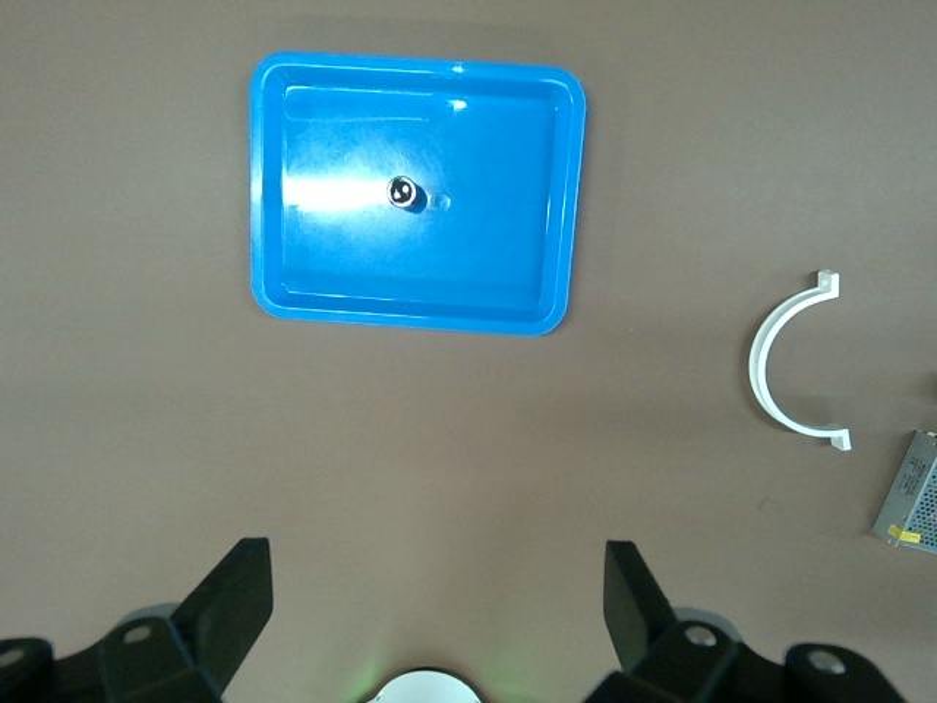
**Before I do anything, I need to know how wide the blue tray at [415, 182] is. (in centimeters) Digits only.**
33.3

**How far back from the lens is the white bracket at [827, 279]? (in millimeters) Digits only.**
584

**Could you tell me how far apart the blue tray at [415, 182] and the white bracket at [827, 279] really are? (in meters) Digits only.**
0.441

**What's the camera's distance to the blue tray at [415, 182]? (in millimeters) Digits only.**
594

